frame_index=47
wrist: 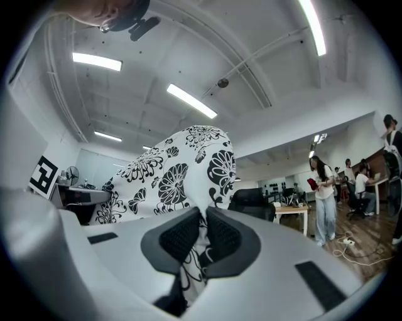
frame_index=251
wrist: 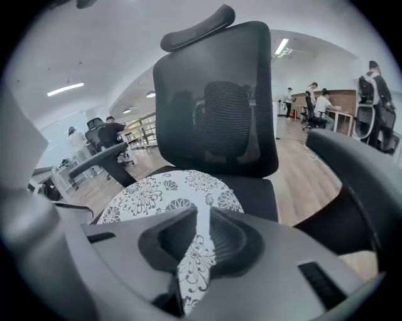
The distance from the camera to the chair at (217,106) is 25.8 cm.
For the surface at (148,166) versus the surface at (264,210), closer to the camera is the surface at (264,210).
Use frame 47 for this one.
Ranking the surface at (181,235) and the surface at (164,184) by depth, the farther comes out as the surface at (164,184).
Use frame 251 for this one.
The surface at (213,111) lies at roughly 26.7 cm from the camera.
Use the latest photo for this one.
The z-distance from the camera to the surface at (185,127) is 32.5 cm.
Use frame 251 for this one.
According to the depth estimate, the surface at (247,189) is 25.0 cm from the camera.
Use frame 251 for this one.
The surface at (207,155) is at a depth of 32.1 cm.
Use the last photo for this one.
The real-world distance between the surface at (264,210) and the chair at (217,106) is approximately 30.4 cm.
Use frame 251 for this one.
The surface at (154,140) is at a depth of 278.7 cm.
